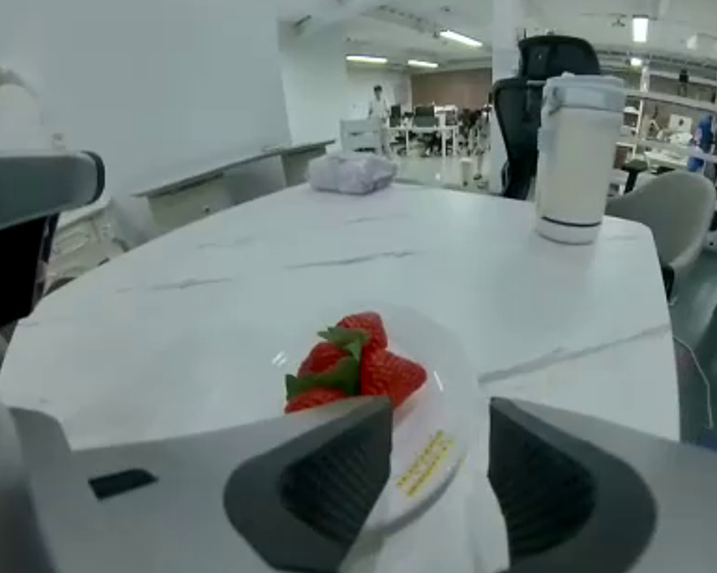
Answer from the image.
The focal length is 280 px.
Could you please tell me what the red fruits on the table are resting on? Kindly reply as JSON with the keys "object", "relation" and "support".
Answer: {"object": "strawberries", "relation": "on", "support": "white plate"}
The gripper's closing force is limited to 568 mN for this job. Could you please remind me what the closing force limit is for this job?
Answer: The closing force limit for this job is 568 mN.
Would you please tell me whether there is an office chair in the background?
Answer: Yes, there is.
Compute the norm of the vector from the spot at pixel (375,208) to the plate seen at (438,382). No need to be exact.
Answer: 0.34 m
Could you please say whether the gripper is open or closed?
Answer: The gripper is open, with a gap between its two fingers.
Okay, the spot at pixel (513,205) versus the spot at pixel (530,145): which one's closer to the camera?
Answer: the spot at pixel (513,205)
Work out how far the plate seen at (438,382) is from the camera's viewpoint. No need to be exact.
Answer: 0.16 m
